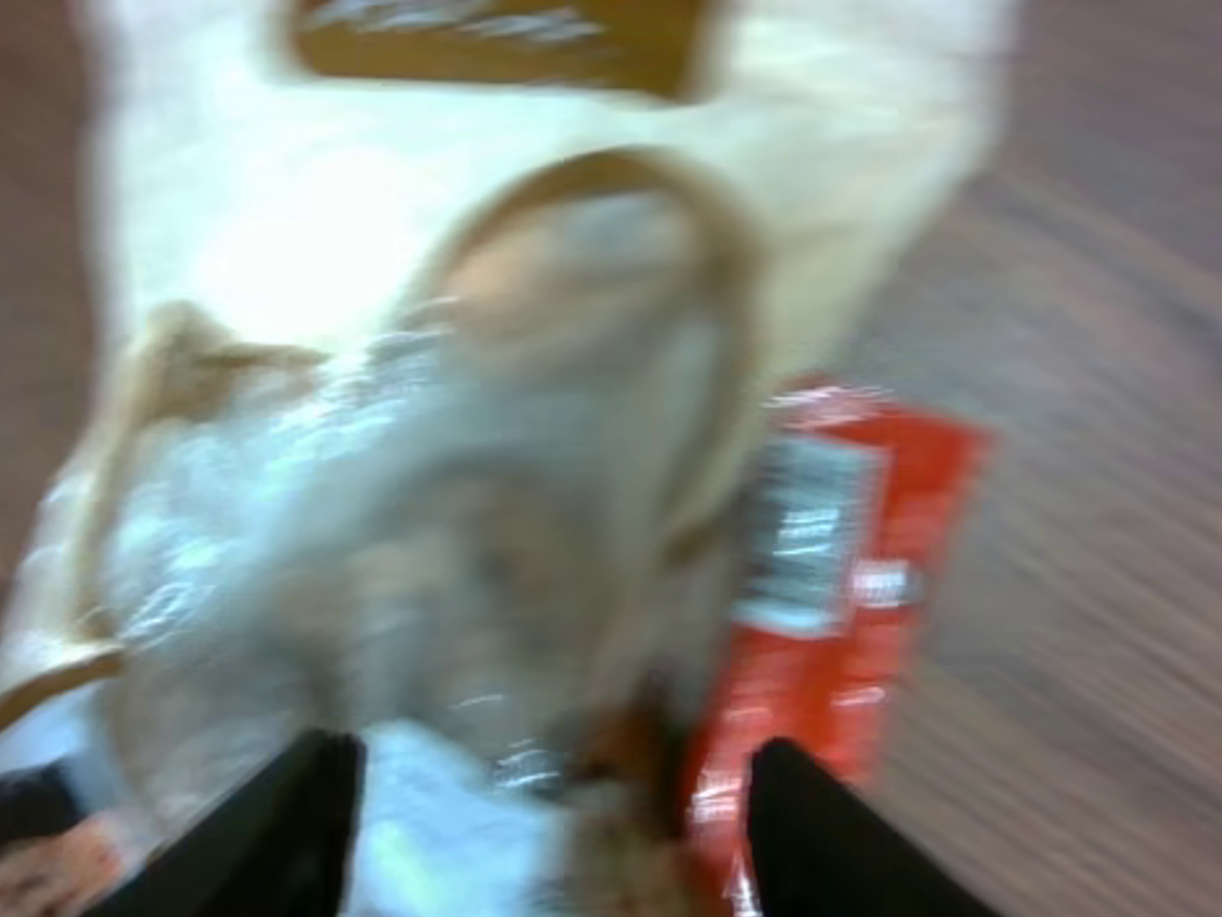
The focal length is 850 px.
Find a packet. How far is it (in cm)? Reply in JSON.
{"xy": [868, 461], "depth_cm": 14.2}
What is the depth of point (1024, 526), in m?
0.147
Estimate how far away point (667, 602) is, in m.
0.150
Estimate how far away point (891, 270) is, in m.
0.148
